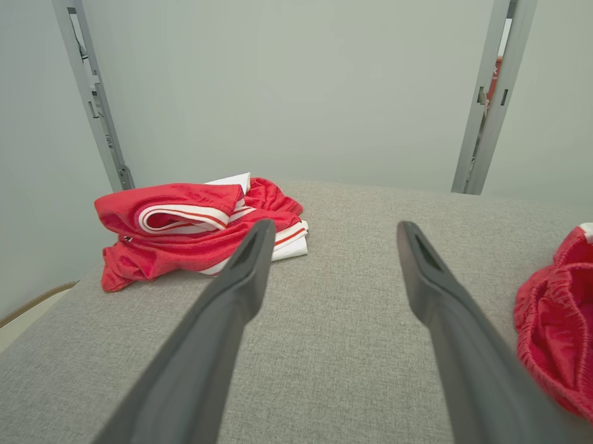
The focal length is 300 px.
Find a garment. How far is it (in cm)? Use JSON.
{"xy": [180, 224], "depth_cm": 29.3}
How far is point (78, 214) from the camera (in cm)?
62.9
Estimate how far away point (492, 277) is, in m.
0.297
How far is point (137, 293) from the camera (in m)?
0.287
